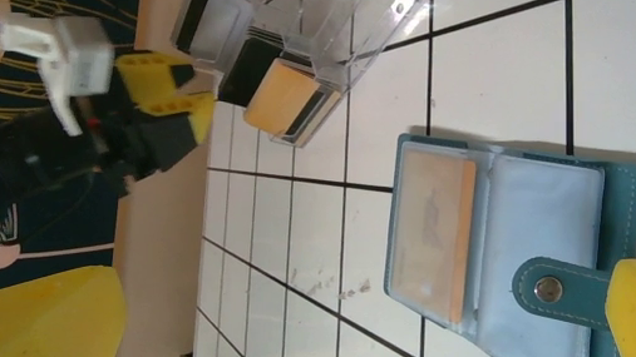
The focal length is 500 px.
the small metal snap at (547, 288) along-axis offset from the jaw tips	66 mm
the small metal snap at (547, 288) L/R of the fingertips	right
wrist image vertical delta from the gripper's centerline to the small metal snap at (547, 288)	down by 70 mm
